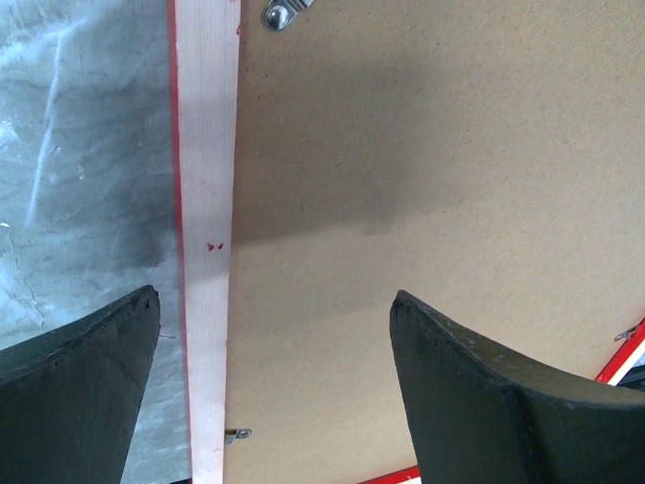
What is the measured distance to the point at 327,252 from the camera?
0.174 meters

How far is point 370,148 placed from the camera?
152 mm

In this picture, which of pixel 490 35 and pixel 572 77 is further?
pixel 572 77

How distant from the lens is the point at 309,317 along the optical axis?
0.634 ft

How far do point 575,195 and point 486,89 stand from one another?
0.287 ft

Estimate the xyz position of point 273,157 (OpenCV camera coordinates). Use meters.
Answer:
(-0.016, -0.027, 0.140)

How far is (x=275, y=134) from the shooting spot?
136mm

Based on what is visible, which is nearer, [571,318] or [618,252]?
[618,252]

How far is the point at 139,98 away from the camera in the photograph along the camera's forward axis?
12.3 centimetres

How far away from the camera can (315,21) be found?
0.120 meters

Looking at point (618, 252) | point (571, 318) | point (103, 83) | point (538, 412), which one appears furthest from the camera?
point (571, 318)

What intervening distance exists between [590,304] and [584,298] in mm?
11

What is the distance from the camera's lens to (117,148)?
0.128 meters

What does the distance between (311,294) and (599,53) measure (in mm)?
141

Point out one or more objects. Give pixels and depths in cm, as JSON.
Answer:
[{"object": "rail", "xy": [205, 201], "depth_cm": 13.2}, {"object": "board", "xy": [429, 150], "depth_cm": 16.3}]

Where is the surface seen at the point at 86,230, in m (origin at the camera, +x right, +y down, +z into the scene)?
(-0.079, -0.004, 0.140)

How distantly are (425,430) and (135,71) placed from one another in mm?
123

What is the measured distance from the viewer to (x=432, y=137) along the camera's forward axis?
0.159 metres
